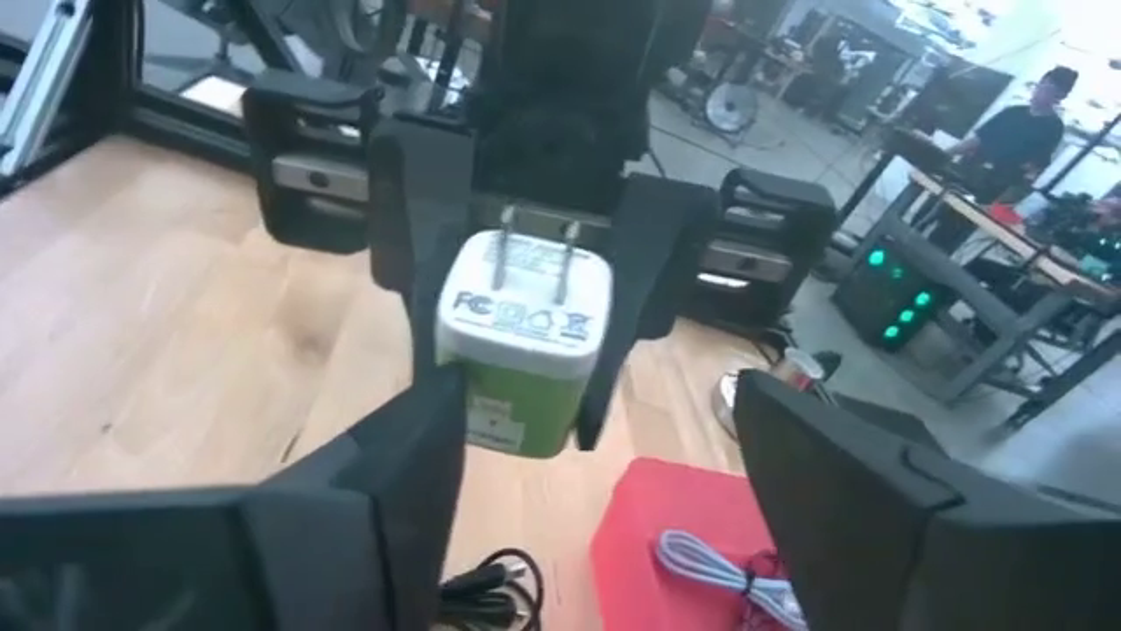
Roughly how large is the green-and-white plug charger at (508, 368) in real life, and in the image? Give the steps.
Actual size ≈ 4.7 cm
Edges: (489, 448), (541, 239)
Size in pixels = √((541 - 489)² + (448 - 239)²) = 215 px
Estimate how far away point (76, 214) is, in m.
0.401
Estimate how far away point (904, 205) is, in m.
3.893
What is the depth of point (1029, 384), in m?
3.321
